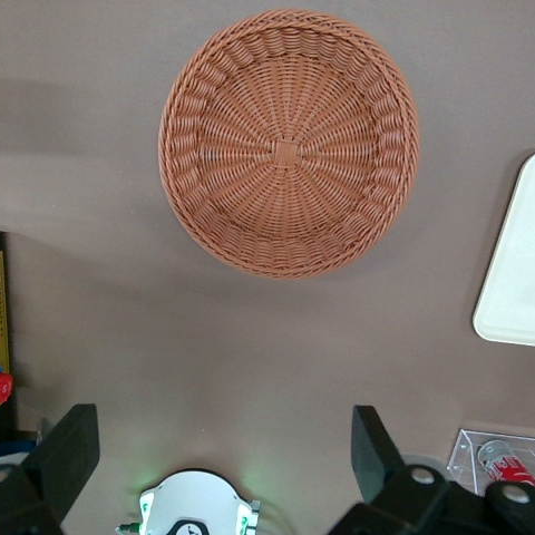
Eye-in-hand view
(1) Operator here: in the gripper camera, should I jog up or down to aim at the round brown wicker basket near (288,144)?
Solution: up
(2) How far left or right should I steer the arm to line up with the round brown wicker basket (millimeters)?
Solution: right by 48
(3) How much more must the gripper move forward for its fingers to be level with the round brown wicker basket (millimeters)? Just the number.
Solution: 389
